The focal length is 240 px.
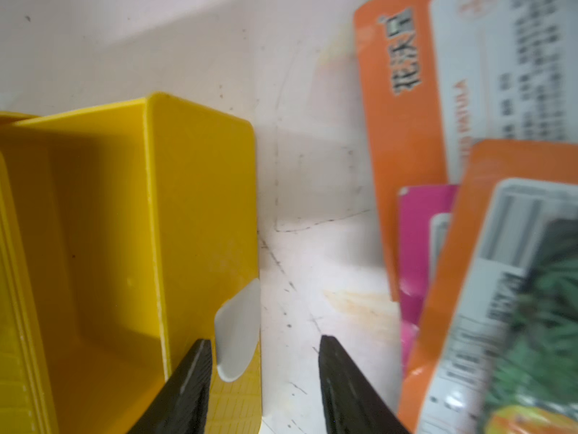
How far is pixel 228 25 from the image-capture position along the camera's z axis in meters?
0.12

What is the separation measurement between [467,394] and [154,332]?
0.19 metres

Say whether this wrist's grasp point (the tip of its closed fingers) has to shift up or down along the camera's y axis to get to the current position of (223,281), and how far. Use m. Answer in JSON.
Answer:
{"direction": "up", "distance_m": 0.022}

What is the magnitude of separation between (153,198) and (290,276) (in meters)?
0.09

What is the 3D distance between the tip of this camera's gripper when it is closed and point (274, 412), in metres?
0.09

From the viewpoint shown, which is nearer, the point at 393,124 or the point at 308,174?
the point at 393,124

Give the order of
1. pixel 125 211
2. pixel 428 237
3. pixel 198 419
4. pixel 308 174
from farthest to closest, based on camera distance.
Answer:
pixel 125 211
pixel 308 174
pixel 428 237
pixel 198 419

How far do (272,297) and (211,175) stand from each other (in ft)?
0.26

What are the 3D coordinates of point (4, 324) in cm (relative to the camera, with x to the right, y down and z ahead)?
(-13.1, 4.6, 9.9)

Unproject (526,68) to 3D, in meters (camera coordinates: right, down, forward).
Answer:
(0.073, -0.043, 0.083)

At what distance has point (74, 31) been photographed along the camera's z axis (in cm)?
16.0

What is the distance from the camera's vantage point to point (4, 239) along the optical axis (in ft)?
0.32

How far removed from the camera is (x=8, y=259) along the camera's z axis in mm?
98

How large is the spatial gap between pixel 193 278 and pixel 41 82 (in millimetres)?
237

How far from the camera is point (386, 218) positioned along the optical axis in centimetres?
10.5

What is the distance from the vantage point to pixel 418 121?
0.10 meters

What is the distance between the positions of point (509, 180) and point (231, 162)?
99 mm

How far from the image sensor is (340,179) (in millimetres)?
120

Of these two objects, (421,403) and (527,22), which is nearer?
(527,22)

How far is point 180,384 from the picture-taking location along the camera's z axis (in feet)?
0.22

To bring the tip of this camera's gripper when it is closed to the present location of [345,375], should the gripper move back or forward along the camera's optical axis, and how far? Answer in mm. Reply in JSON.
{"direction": "back", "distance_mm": 18}

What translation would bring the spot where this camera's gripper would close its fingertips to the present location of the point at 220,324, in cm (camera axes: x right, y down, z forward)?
(-2.0, -0.5, 0.9)

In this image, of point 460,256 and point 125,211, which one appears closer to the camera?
point 460,256

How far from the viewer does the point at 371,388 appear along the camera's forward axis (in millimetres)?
73

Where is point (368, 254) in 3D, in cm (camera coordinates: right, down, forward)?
(3.7, 1.6, 12.2)

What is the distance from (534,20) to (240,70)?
111mm

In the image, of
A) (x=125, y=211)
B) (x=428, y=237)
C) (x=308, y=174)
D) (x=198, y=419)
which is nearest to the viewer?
(x=198, y=419)
